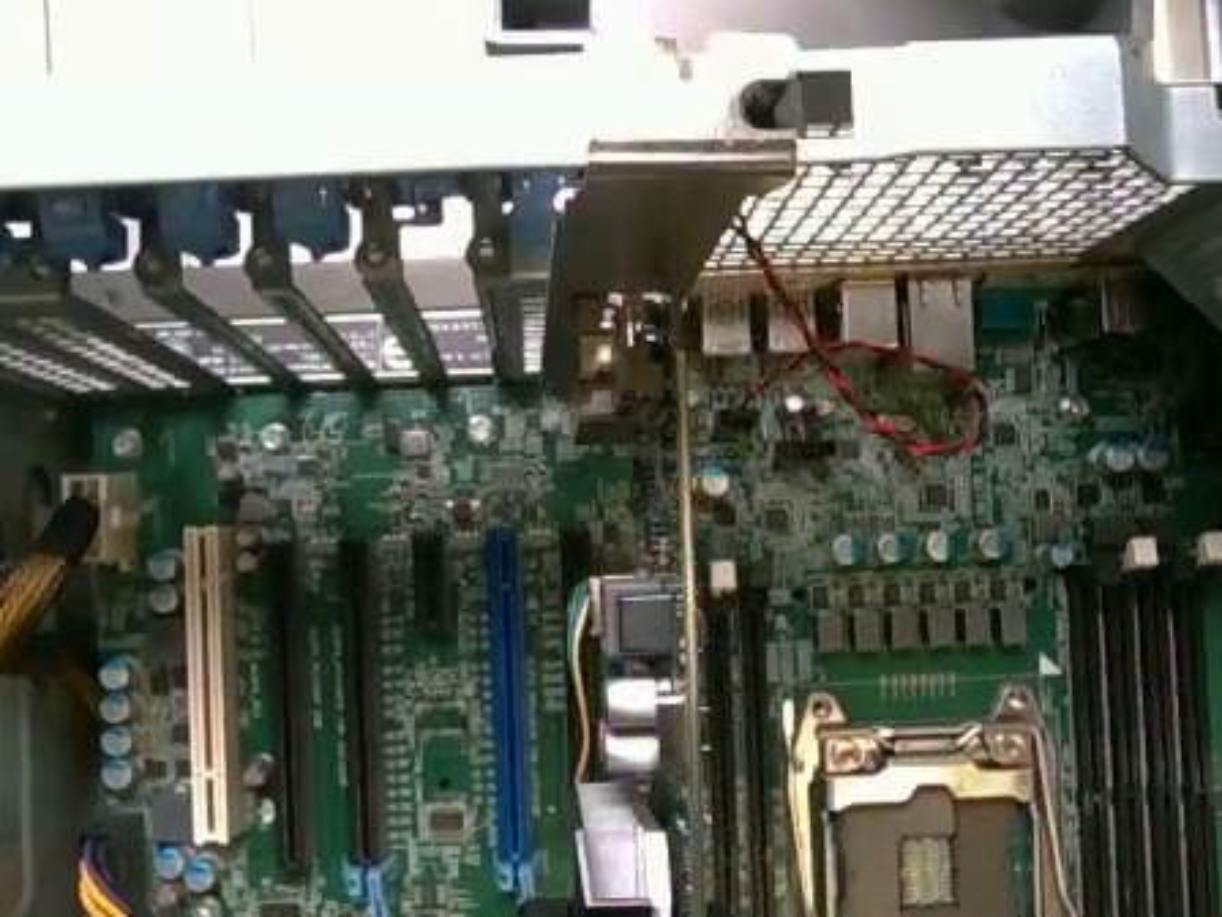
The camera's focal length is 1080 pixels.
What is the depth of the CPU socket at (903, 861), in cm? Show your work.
True span: about 7.5 cm
Edge pixels: (797, 871), (1058, 849)
Apparent span = sqrt((1058 - 797)^2 + (871 - 849)^2) = 262 px
Distance from the camera = focal length * true span / apparent span = 1080 * 7.5 / 262 = 30.9 cm
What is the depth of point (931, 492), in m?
0.306
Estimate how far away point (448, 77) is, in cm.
15.5
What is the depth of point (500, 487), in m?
0.306
